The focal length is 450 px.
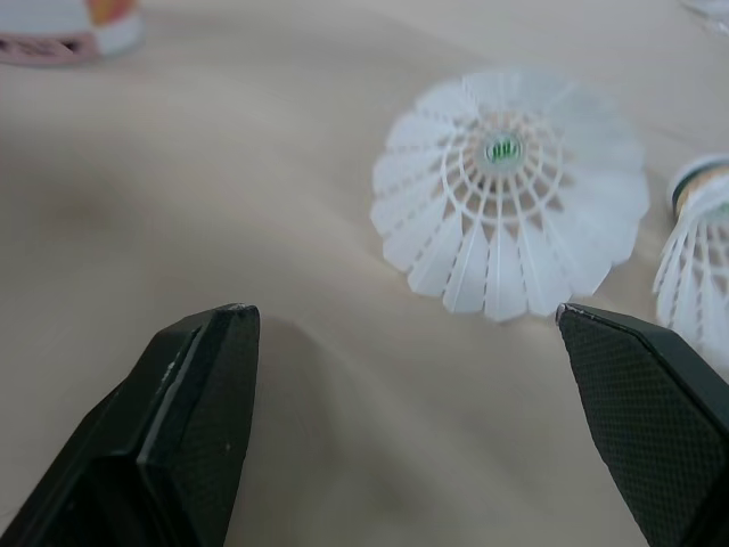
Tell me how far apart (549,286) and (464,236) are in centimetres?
3.0

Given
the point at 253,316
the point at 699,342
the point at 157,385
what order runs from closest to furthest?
the point at 157,385
the point at 253,316
the point at 699,342

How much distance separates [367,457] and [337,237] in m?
0.067

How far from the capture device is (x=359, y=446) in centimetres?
9.7

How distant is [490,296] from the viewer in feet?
0.432

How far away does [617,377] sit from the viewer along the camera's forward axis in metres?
0.078

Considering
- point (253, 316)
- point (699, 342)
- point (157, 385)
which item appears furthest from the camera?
point (699, 342)

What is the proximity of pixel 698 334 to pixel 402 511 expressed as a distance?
105 millimetres

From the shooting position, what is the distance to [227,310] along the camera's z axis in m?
0.082

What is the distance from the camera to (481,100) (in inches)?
5.78

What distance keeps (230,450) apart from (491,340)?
0.255 ft

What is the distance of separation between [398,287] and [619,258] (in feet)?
0.219

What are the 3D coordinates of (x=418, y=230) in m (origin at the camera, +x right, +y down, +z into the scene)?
(0.017, -0.014, 0.141)

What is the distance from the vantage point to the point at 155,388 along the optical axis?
2.41 inches

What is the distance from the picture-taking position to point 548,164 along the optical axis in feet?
0.470

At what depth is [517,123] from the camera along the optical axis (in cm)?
14.5

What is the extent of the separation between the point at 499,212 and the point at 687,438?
0.302 ft

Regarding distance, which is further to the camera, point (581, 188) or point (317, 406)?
point (581, 188)

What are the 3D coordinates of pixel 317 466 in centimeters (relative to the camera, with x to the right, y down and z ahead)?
(-1.0, 4.0, 9.2)

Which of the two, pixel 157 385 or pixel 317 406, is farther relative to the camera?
pixel 317 406

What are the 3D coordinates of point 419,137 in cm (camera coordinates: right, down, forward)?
(1.8, -4.5, 14.6)

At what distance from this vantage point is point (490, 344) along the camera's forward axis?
12.5 cm

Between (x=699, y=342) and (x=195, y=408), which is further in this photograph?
(x=699, y=342)
